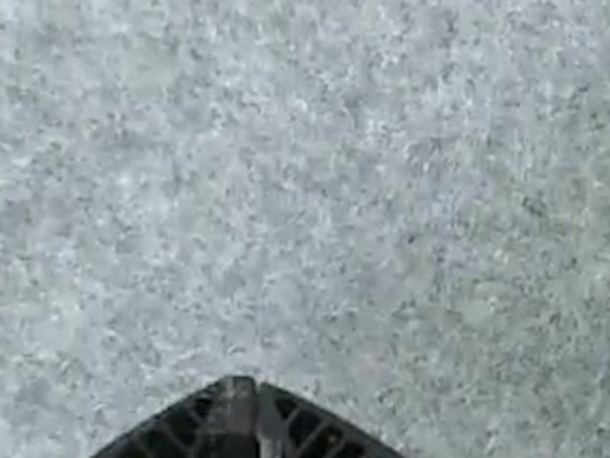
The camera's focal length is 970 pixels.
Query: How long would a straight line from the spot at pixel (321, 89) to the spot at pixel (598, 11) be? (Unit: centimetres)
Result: 5.2
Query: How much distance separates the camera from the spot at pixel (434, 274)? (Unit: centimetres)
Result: 16.8
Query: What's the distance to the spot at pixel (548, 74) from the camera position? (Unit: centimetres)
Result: 17.3
